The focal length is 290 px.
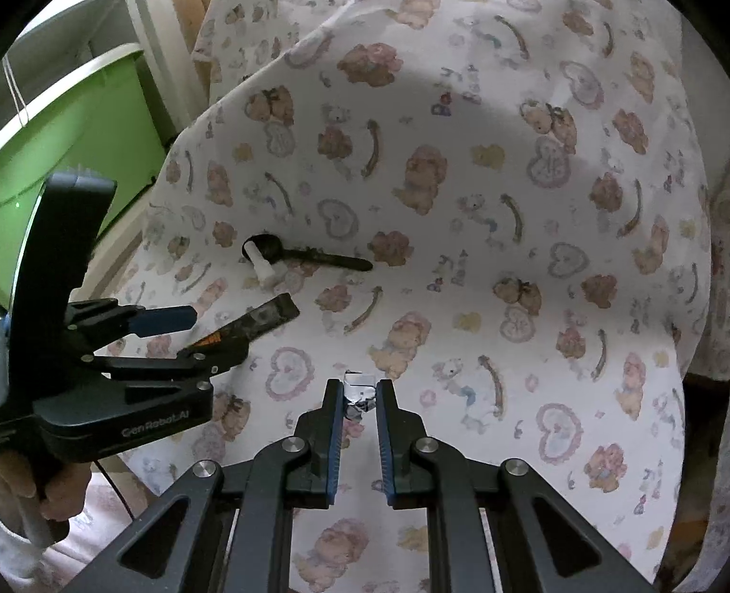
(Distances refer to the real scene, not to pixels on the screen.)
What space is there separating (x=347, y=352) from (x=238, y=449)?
0.094 meters

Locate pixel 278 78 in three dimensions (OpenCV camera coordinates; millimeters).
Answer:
(-52, -135, 138)

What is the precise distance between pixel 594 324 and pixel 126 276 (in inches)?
19.11

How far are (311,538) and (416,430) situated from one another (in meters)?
0.099

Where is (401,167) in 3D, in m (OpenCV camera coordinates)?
(0.022, -0.078, 0.164)

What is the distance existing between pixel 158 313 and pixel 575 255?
0.949ft

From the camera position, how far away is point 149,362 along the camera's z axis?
0.368ft

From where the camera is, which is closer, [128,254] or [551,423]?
[551,423]

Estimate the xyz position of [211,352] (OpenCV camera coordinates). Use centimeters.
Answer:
(-9.0, 3.2, 15.4)

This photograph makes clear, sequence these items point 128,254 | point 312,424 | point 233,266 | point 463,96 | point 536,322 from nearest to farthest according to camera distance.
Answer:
point 312,424
point 463,96
point 536,322
point 233,266
point 128,254

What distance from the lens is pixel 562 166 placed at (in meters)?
0.122

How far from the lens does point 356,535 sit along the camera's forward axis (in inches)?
4.41

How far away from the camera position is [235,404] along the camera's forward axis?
0.167 metres

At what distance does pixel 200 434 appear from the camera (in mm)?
155

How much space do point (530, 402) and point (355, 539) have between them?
123mm

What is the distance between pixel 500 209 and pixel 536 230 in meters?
0.028

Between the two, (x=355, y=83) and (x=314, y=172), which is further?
(x=314, y=172)

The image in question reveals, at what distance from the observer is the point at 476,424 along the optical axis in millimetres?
141

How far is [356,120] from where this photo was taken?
148 millimetres

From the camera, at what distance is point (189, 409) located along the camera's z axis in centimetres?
10.7

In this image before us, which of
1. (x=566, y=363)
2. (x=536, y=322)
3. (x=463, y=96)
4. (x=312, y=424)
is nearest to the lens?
(x=312, y=424)

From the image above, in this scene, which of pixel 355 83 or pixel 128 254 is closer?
pixel 355 83

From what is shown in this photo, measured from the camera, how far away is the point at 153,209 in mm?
258
